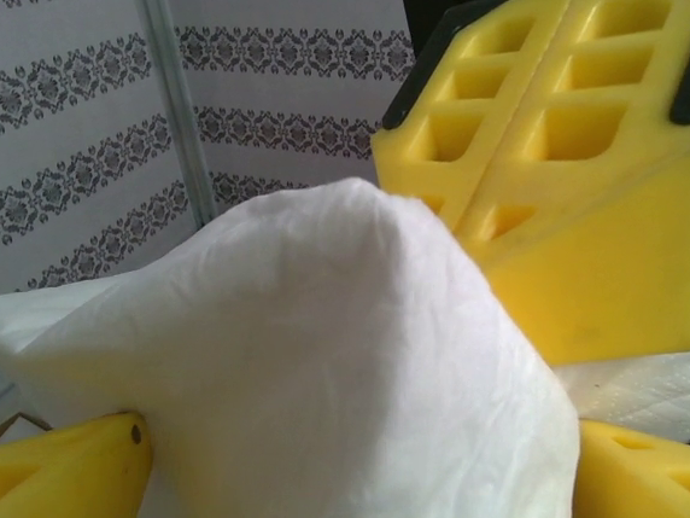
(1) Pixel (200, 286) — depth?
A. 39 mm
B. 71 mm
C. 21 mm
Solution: B.
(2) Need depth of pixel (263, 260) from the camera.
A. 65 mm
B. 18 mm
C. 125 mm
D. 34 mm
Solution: A.
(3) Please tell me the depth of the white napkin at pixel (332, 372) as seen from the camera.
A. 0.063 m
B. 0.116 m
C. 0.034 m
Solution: A.
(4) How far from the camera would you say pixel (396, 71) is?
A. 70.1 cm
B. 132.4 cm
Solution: A.
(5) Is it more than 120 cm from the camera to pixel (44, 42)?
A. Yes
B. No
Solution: B.
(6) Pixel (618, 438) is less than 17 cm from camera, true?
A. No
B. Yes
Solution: B.
